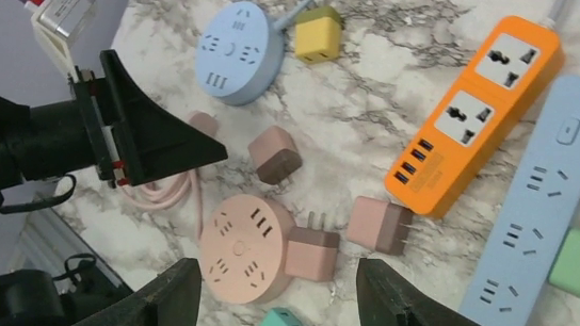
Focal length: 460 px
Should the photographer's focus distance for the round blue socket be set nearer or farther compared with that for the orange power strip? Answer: farther
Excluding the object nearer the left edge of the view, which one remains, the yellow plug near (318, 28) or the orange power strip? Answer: the orange power strip
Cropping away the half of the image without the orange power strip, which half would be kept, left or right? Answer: right
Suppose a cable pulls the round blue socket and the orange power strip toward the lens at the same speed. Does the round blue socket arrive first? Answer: no
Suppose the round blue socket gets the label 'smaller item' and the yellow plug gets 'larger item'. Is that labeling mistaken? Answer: yes
